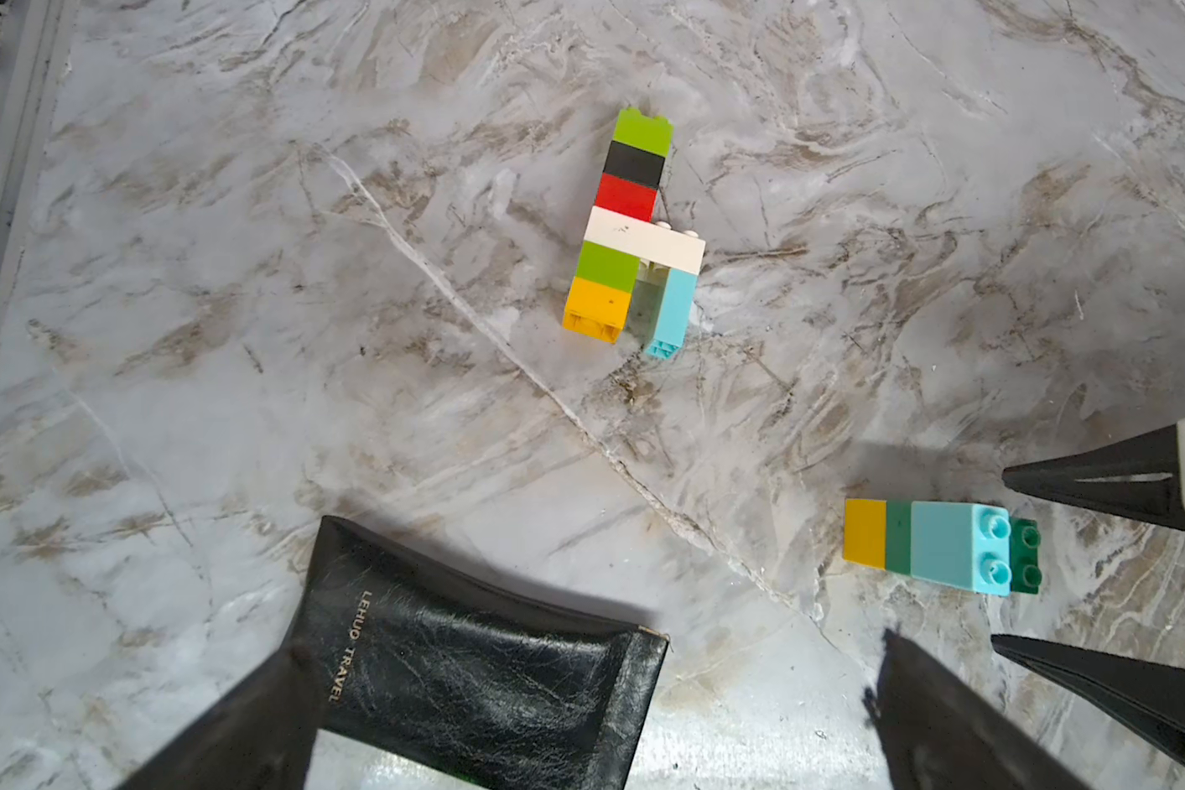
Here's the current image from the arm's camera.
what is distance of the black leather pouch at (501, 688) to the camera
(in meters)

0.267 meters.

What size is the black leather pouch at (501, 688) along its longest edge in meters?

0.172 meters.

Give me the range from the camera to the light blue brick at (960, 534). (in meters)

0.244 meters.

